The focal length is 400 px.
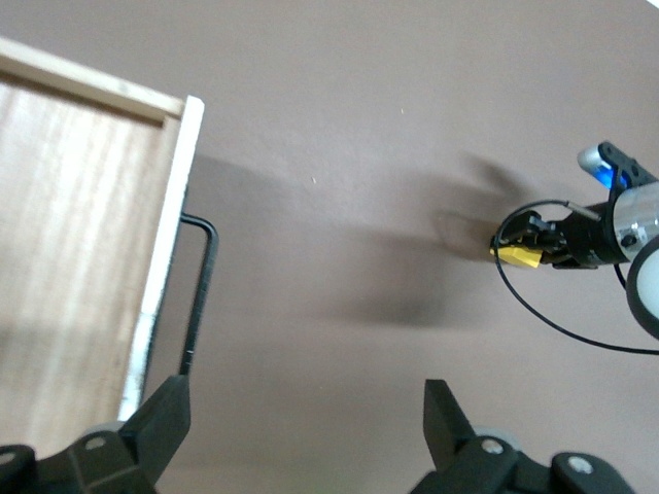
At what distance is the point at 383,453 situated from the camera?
567mm

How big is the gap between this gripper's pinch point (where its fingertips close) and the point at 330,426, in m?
0.40

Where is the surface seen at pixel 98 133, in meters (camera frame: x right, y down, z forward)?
(-0.160, -0.081, 0.270)

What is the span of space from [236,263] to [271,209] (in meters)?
0.07

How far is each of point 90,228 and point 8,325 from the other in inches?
3.20

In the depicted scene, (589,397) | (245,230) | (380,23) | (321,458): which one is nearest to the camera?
(245,230)

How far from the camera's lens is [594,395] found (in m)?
0.74

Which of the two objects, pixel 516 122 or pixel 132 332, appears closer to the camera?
pixel 132 332

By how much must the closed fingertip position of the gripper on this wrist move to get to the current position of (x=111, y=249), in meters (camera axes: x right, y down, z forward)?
(-0.146, -0.064, 0.116)

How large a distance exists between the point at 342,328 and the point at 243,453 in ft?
0.63

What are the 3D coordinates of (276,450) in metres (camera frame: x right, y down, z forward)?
(-0.071, 0.250, 0.500)

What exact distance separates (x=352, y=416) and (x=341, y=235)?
246mm

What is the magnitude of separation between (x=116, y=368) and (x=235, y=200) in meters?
0.22

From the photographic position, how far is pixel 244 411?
1.574 ft

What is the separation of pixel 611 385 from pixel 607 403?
0.04 meters

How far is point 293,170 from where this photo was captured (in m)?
0.47

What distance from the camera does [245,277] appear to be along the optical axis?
0.46m

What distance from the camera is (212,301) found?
17.71 inches

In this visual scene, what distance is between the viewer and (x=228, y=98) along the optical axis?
0.43 meters

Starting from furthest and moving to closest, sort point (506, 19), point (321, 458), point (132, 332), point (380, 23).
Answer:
point (506, 19) > point (321, 458) > point (380, 23) > point (132, 332)

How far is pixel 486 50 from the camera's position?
554 mm

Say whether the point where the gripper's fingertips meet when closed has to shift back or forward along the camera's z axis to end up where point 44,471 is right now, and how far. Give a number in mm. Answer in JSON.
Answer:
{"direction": "back", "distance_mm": 64}

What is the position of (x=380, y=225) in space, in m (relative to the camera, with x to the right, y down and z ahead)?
(0.062, -0.033, 0.520)

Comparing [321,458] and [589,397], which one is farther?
[589,397]

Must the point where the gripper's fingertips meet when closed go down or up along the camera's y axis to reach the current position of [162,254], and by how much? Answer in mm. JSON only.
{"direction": "up", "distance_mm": 60}

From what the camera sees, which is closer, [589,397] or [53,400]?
[53,400]

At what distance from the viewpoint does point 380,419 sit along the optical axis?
1.828ft
